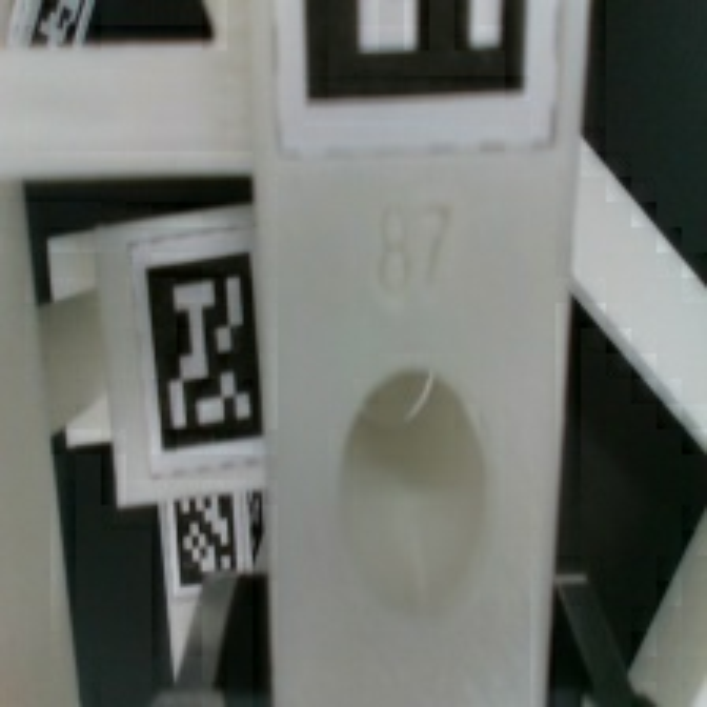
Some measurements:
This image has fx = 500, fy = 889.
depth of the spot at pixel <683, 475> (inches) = 7.4
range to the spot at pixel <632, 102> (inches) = 7.0
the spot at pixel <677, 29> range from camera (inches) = 6.8
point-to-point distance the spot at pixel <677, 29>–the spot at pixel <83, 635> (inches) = 10.5
